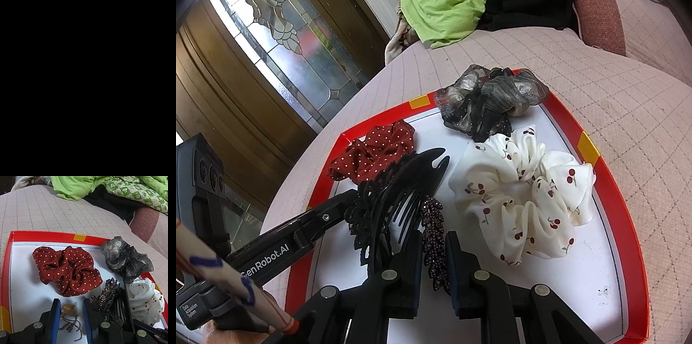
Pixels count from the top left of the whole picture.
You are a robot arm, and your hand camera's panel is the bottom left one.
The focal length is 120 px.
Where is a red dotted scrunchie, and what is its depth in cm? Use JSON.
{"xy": [67, 271], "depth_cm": 12.7}
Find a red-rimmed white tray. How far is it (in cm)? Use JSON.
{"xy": [6, 277], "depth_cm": 12.6}
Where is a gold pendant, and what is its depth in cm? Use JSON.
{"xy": [69, 309], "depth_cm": 13.4}
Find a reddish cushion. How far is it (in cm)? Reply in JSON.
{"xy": [144, 223], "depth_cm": 44.6}
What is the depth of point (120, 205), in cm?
46.4
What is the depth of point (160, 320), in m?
0.177
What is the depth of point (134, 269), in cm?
17.9
